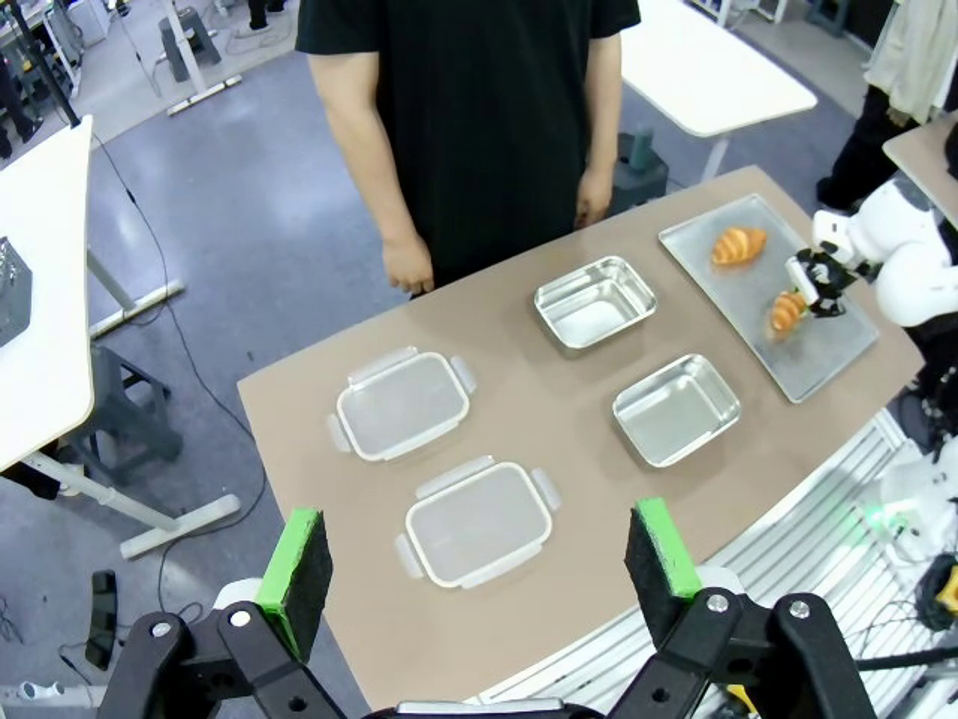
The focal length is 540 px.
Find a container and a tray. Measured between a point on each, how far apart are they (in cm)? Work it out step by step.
Container: pixel (603, 298), depth ≈ 92.3 cm
Tray: pixel (803, 360), depth ≈ 85.8 cm
Offset in the image plane ≈ 38.1 cm
Depth offset = 92.3 − 85.8 = 6.5 cm
Straight-line distance = √(offset in the image plane² + depth offset²) = √(38.1² + 6.5²) = 38.7 cm
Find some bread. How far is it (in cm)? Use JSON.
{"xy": [740, 246], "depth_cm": 92.4}
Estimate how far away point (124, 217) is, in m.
2.26
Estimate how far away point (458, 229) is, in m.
0.91
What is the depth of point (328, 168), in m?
2.33
